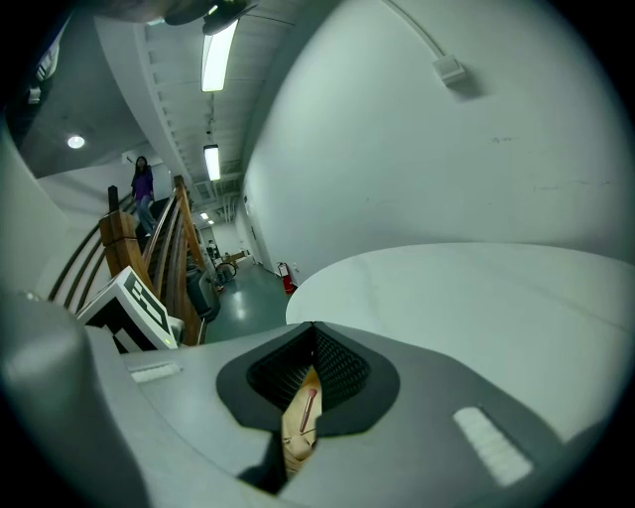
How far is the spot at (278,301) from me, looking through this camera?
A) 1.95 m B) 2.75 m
A)
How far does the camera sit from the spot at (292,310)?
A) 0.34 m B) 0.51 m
A)
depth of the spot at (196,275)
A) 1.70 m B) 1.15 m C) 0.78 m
A)
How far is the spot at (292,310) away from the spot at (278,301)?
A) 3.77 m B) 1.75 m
B)
